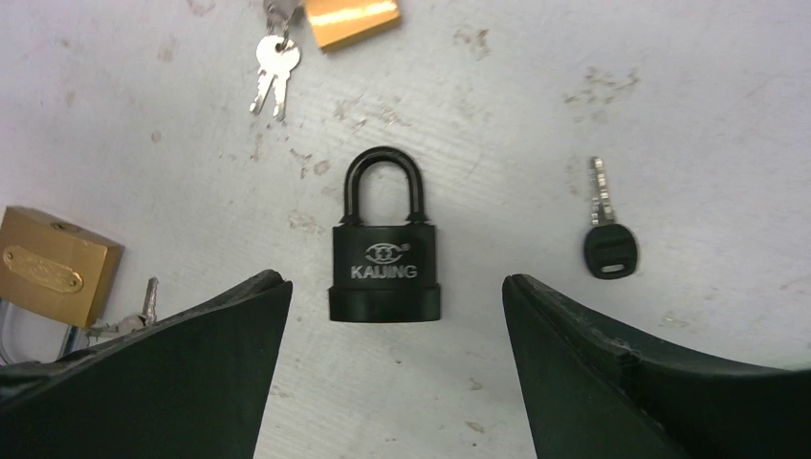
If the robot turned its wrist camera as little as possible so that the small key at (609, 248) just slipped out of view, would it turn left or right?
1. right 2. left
2.
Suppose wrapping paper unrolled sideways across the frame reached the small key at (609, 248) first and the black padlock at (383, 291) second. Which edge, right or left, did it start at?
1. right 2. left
1.
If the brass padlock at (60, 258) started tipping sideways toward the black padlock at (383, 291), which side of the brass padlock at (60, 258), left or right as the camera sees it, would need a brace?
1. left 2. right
2.
